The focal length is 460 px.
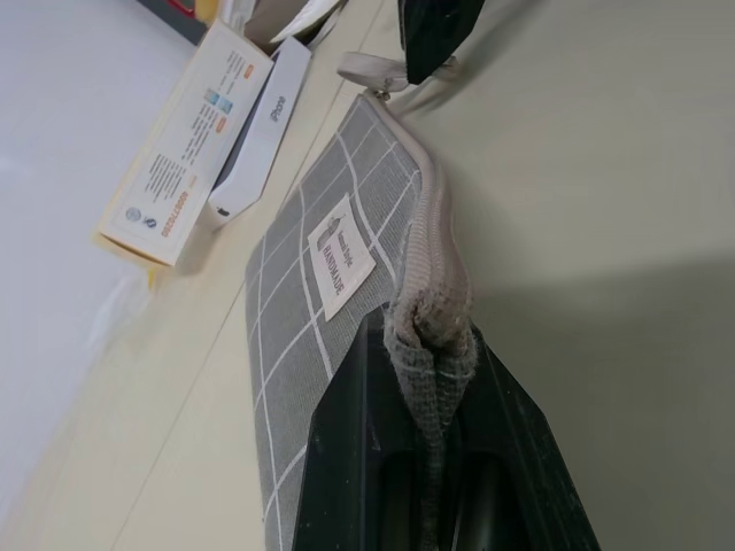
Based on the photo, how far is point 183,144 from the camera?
36.6 centimetres

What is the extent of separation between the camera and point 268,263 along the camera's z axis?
8.86 inches

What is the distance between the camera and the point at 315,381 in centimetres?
13.5

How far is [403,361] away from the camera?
64 millimetres

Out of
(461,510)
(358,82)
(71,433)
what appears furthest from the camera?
(71,433)

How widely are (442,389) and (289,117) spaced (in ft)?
1.24

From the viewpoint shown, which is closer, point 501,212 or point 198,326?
point 501,212

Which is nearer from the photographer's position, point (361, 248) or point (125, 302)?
point (361, 248)

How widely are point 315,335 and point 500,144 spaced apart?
0.09 metres

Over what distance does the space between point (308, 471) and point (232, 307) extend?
24.6cm

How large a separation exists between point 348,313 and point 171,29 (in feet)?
2.80

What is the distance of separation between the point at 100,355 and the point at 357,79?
0.54m

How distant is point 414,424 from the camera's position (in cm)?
6.1

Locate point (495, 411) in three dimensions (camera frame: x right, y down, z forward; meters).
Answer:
(0.018, 0.018, 0.063)

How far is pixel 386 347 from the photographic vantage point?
0.07 meters

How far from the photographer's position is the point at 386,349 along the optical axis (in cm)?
6.7

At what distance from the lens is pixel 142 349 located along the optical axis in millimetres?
434

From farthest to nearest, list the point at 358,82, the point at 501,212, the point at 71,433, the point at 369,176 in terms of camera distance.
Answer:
the point at 71,433, the point at 358,82, the point at 369,176, the point at 501,212

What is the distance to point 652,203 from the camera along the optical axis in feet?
0.32

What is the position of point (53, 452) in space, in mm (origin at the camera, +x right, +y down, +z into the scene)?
(-392, 218, 561)

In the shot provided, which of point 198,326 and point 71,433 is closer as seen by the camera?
point 198,326

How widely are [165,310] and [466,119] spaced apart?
0.36 meters

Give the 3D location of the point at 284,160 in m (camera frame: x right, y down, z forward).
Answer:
(-0.065, -0.094, 0.357)
